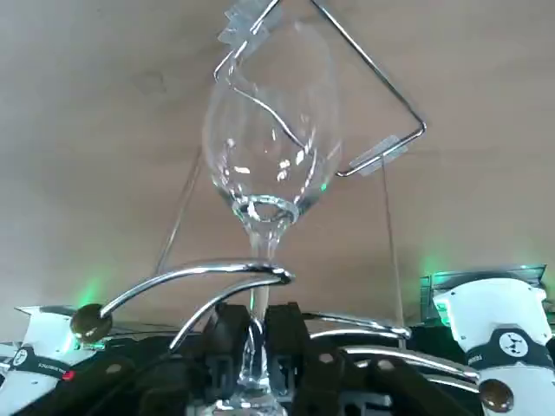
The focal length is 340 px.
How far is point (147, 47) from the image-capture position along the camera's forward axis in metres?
0.307

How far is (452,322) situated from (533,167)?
33.0 centimetres

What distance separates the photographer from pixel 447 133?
357mm

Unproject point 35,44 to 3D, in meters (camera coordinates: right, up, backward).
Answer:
(-0.230, 0.157, -0.312)

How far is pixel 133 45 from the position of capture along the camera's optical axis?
1.005ft

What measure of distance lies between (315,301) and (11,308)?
840mm

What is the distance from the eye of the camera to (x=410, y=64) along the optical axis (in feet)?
0.988

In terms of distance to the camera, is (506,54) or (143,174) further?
(143,174)

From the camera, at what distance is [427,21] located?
272mm

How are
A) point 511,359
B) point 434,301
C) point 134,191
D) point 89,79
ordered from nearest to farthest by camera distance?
point 89,79, point 134,191, point 511,359, point 434,301

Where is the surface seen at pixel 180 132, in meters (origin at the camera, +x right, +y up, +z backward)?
(-0.114, 0.091, -0.383)

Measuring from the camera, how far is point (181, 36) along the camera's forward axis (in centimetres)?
29.7

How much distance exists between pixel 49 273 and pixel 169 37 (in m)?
0.645

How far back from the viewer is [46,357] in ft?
2.664

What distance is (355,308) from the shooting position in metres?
0.752

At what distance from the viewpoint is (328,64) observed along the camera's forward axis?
307 mm

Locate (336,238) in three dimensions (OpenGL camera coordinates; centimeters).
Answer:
(8.8, -4.3, -53.2)

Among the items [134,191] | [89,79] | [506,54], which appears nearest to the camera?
[506,54]

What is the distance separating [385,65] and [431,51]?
0.129ft

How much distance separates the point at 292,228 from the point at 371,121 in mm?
218

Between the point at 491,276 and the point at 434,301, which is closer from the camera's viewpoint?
the point at 491,276

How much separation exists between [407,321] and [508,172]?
0.505 m

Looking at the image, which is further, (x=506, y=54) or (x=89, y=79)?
(x=89, y=79)
